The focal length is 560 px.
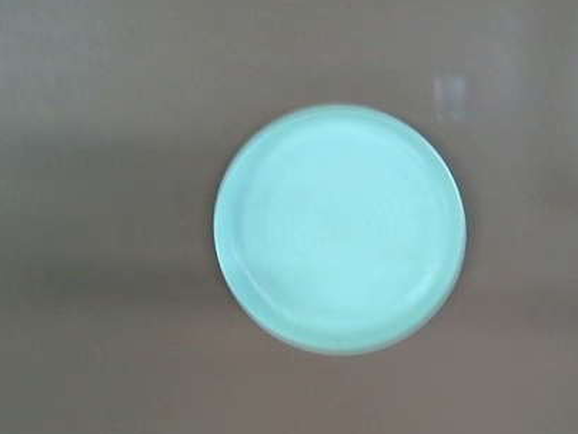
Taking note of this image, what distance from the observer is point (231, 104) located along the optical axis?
1.355 feet

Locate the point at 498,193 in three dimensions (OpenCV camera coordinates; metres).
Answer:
(0.159, -0.018, 0.407)

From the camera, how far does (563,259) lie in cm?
41.1

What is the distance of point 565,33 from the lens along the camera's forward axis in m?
0.380

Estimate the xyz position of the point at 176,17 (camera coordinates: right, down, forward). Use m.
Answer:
(-0.077, -0.137, 0.405)

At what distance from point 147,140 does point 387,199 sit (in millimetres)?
182

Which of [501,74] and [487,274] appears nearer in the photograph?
[501,74]

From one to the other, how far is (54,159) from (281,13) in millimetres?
198

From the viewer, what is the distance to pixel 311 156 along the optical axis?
0.413 meters

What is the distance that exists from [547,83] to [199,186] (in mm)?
265

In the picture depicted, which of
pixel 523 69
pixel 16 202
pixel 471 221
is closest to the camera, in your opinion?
pixel 523 69

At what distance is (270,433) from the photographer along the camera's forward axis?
0.465 meters

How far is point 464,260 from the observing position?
42.0 cm

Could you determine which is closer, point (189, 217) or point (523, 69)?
point (523, 69)

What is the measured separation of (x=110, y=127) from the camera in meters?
0.425

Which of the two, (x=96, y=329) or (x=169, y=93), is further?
(x=96, y=329)

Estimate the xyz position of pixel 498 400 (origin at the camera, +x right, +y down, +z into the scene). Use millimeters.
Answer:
(177, 154, 440)

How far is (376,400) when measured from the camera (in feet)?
1.476

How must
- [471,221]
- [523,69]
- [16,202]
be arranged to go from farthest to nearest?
[16,202] → [471,221] → [523,69]

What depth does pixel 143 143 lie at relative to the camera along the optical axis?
1.393 ft

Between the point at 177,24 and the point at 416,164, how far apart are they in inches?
7.66

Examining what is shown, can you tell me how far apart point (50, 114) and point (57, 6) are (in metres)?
0.074

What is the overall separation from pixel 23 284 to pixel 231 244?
17.2cm
